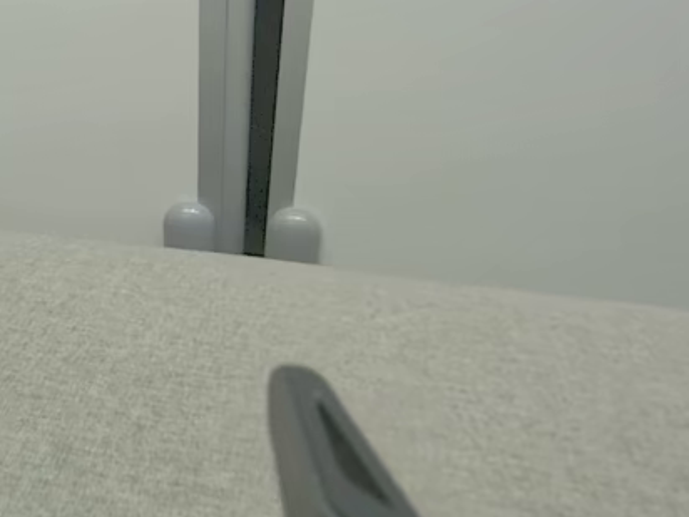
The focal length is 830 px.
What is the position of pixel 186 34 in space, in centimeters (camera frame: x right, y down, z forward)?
(-10.5, -15.0, 55.5)

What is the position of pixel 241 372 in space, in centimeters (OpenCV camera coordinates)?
(-3.0, 3.3, 24.4)

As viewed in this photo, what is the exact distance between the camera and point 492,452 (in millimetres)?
226

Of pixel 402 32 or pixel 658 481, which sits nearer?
pixel 658 481

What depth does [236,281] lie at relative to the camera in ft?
1.002

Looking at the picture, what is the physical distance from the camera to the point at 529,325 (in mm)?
297

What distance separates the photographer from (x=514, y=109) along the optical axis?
57.5cm

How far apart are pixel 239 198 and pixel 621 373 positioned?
0.383 m

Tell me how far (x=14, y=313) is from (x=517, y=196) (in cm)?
41.1

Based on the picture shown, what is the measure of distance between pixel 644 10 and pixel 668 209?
12.9 centimetres

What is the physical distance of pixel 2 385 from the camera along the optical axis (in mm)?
221

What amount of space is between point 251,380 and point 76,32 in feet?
1.315

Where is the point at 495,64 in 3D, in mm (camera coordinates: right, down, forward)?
(88, -119, 563)

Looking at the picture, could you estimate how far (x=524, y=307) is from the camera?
0.311 metres

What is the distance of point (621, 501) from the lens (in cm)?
21.6

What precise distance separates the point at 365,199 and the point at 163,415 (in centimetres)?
40.4

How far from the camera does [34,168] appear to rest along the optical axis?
60.2cm

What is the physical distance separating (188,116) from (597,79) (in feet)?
0.841

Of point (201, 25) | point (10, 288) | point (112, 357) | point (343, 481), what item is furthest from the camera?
point (201, 25)

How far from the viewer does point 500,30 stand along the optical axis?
553 mm

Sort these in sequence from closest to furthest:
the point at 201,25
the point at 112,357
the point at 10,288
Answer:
the point at 112,357
the point at 10,288
the point at 201,25

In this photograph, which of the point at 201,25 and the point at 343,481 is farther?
the point at 201,25
